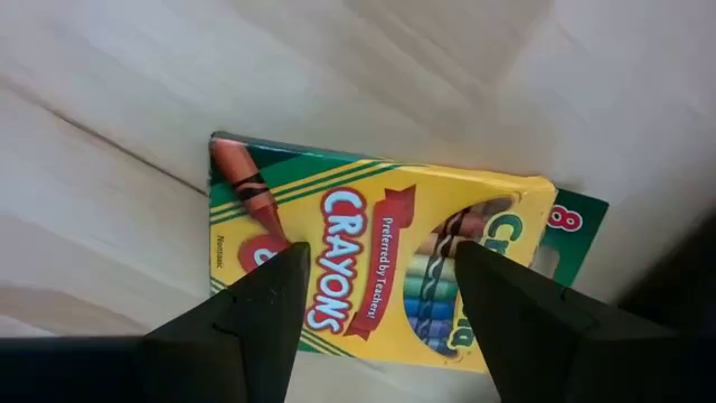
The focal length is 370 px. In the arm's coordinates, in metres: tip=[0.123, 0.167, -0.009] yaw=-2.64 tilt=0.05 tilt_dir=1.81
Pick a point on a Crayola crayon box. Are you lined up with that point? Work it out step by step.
Crayola crayon box: at (384, 213)
Where the gripper would land: (391, 260)
Gap right in the picture ≈ -0.003 m
Gap up in the picture ≈ 0.018 m
Picture right, in the arm's axes = (cos(yaw), sin(yaw)) = (cos(-2.64), sin(-2.64)) = (-0.877, -0.481)
Picture up, in the arm's axes = (-sin(yaw), cos(yaw)) = (0.481, -0.877)
Move = gap right · picture right + gap up · picture up = -0.003 · (-0.877, -0.481) + 0.018 · (0.481, -0.877) = (0.011, -0.014) m
New position = tip + move = (0.123, 0.167) + (0.011, -0.014) = (0.134, 0.153) m
Length of the move = √(0.011² + (-0.014)²) = 0.018 m
Lined up (within 0.02 m)? 0.018 < 0.02, so yes
